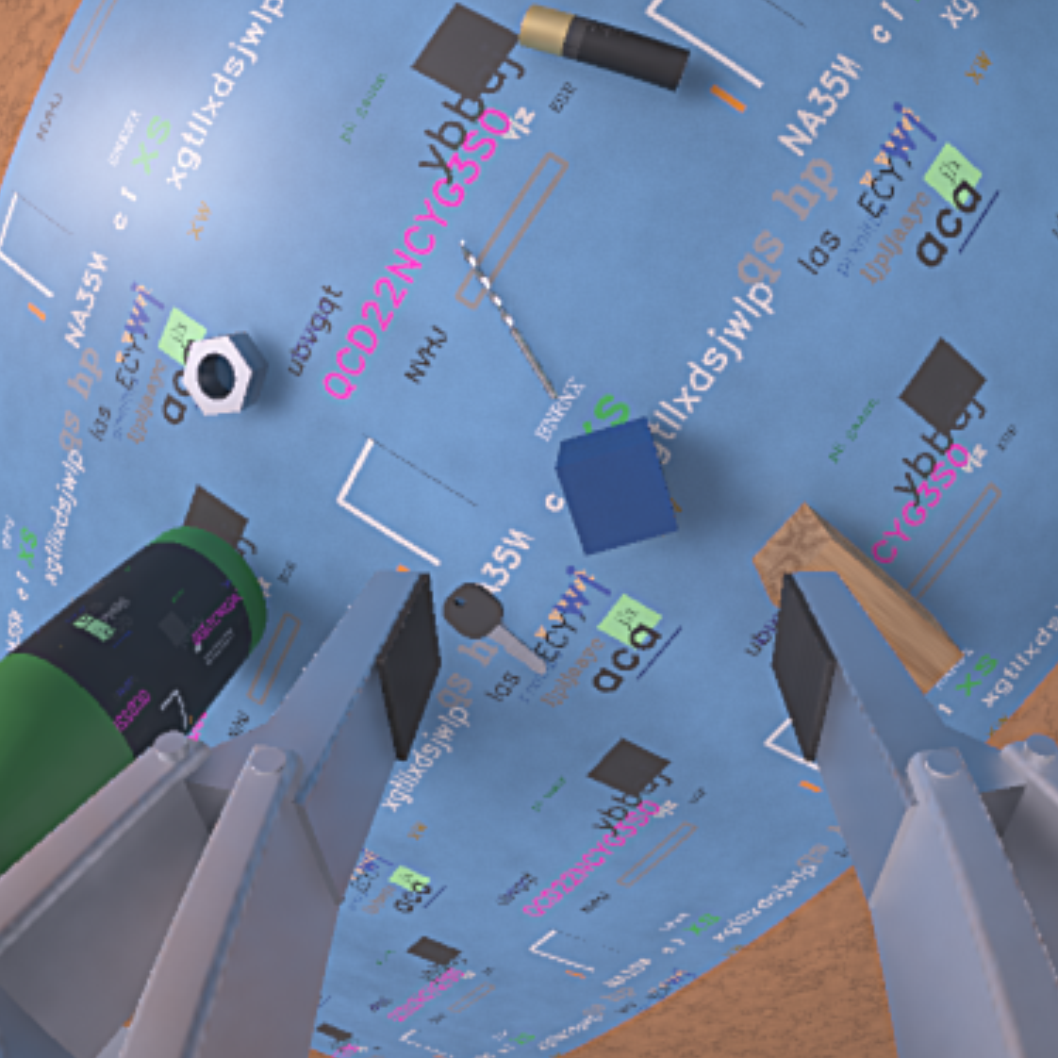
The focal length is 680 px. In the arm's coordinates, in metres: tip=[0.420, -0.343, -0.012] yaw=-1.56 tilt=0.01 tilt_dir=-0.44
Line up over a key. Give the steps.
Key: at (487, 623)
Where the gripper would land: (605, 494)
Gap right in the picture ≈ -0.043 m
Gap up in the picture ≈ -0.060 m
Picture right, in the arm's axes = (cos(yaw), sin(yaw)) = (cos(-1.56), sin(-1.56)) = (0.011, -1.000)
Picture up, in the arm's axes = (-sin(yaw), cos(yaw)) = (1.000, 0.011)
Move = gap right * picture right + gap up * picture up = -0.043 * (0.011, -1.000) + (-0.060) * (1.000, 0.011) = (-0.060, 0.042) m
Goal = tip + move = (0.420, -0.343) + (-0.060, 0.042) = (0.360, -0.301) m
Distance to move = sqrt((-0.060)^2 + 0.042^2) = 0.073 m
Lined up already (within 0.02 m)? 0.073 >= 0.02, so no
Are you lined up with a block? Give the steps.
Block: at (615, 487)
Where the gripper would land: (605, 494)
Gap right in the picture ≈ 0.003 m
Gap up in the picture ≈ 0.002 m
Picture right, in the arm's axes = (cos(yaw), sin(yaw)) = (cos(-1.56), sin(-1.56)) = (0.011, -1.000)
Picture up, in the arm's axes = (-sin(yaw), cos(yaw)) = (1.000, 0.011)
Move = gap right * picture right + gap up * picture up = 0.003 * (0.011, -1.000) + 0.002 * (1.000, 0.011) = (0.002, -0.003) m
Goal = tip + move = (0.420, -0.343) + (0.002, -0.003) = (0.422, -0.346) m
Distance to move = sqrt(0.002^2 + (-0.003)^2) = 0.004 m
Lined up (within 0.02 m)? 0.004 < 0.02, so yes
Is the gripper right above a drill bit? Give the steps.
Drill bit: at (516, 329)
Where the gripper would land: (605, 494)
Gap right in the picture ≈ -0.028 m
Gap up in the picture ≈ 0.045 m
Picture right, in the arm's axes = (cos(yaw), sin(yaw)) = (cos(-1.56), sin(-1.56)) = (0.011, -1.000)
Picture up, in the arm's axes = (-sin(yaw), cos(yaw)) = (1.000, 0.011)
Move = gap right * picture right + gap up * picture up = -0.028 * (0.011, -1.000) + 0.045 * (1.000, 0.011) = (0.045, 0.028) m
Goal = tip + move = (0.420, -0.343) + (0.045, 0.028) = (0.465, -0.315) m
Distance to move = sqrt(0.045^2 + 0.028^2) = 0.053 m
Lined up (within 0.02 m)? 0.053 >= 0.02, so no
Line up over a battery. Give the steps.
Battery: at (603, 46)
Where the gripper would land: (605, 494)
Gap right in the picture ≈ 0.000 m
Gap up in the picture ≈ 0.132 m
Picture right, in the arm's axes = (cos(yaw), sin(yaw)) = (cos(-1.56), sin(-1.56)) = (0.011, -1.000)
Picture up, in the arm's axes = (-sin(yaw), cos(yaw)) = (1.000, 0.011)
Move = gap right * picture right + gap up * picture up = 0.000 * (0.011, -1.000) + 0.132 * (1.000, 0.011) = (0.132, 0.001) m
Goal = tip + move = (0.420, -0.343) + (0.132, 0.001) = (0.552, -0.342) m
Distance to move = sqrt(0.132^2 + 0.001^2) = 0.132 m
Lined up already (within 0.02 m)? 0.132 >= 0.02, so no
